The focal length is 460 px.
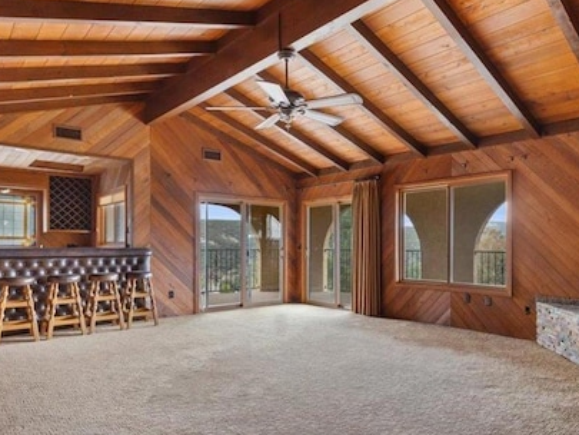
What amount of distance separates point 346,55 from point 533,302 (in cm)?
373

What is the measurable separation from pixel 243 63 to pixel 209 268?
4158 millimetres

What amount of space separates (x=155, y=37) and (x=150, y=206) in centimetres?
305

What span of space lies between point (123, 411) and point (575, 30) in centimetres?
461

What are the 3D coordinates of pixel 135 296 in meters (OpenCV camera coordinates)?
(-2.14, 1.12, 6.86)

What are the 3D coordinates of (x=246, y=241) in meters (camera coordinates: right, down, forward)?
(-0.75, 0.43, 8.58)

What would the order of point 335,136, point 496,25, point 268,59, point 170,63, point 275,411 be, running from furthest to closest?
point 335,136
point 170,63
point 268,59
point 496,25
point 275,411

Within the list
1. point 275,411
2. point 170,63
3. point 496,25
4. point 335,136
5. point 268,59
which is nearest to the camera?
point 275,411

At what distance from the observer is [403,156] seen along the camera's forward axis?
7065 mm

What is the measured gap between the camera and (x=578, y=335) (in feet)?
13.7

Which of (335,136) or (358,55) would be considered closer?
(358,55)

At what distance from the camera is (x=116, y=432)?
306 centimetres

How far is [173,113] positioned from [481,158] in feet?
14.6

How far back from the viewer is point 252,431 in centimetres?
298

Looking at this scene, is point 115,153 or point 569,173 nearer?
point 569,173

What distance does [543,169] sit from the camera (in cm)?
524

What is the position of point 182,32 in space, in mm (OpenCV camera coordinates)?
(-1150, -2033, 5189)

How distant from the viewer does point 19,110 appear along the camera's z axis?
22.6 feet

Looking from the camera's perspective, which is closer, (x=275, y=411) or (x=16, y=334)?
(x=275, y=411)

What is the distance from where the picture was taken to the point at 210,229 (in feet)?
27.3

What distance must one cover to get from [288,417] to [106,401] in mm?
1429

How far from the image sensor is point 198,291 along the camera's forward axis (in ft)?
26.3

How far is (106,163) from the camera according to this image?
26.9ft
